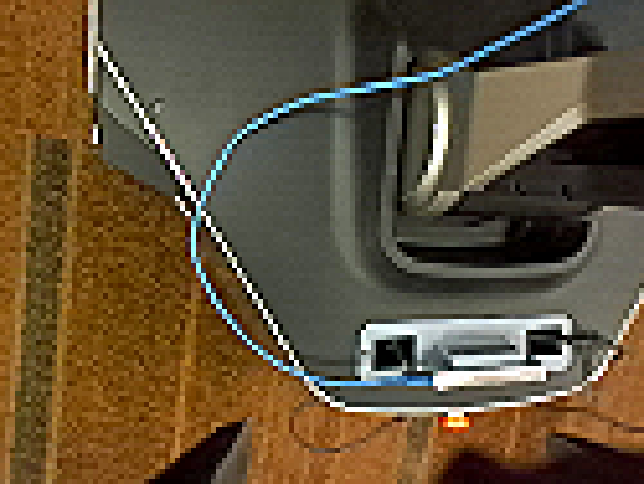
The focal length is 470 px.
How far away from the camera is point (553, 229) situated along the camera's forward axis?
47.8 centimetres

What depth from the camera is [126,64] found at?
0.349m

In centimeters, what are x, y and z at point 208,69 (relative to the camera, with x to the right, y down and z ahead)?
(-8.9, -13.5, 36.5)

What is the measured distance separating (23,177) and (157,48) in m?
0.379

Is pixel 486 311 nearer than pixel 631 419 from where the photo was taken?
Yes

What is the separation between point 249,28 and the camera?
1.210ft

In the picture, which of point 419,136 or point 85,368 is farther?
point 85,368

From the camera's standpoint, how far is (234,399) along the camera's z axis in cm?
74.5

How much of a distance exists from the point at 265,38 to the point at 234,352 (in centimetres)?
49.9

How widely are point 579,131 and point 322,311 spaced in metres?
0.233

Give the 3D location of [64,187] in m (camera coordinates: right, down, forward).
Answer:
(-0.348, -0.073, 0.626)

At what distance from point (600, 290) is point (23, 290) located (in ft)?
2.344

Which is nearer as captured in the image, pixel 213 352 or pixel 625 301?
pixel 625 301

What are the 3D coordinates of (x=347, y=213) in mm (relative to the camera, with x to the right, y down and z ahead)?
(22, -24, 395)

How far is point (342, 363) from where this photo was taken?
1.351ft

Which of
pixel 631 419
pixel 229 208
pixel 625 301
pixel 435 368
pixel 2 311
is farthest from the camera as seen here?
pixel 631 419

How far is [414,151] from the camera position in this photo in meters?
0.340

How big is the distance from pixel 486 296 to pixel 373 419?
470 millimetres

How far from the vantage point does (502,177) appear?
11.68 inches

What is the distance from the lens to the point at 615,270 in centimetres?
48.9

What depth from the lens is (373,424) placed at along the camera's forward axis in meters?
0.829

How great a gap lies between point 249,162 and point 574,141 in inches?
9.05

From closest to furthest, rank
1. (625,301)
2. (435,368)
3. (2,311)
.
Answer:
(435,368), (625,301), (2,311)
